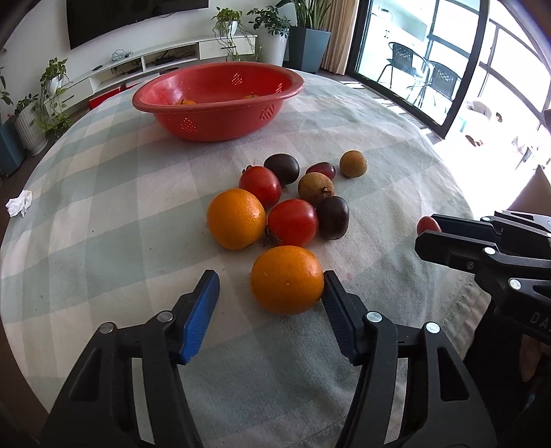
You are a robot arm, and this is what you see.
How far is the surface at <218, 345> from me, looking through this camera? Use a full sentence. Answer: The camera sees the surface at <218, 345> at a depth of 10.3 cm.
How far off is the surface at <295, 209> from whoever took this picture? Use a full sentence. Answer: Looking through the camera, the surface at <295, 209> is about 13.0 cm away.
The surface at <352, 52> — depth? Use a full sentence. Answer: The surface at <352, 52> has a depth from the camera of 189.0 cm.
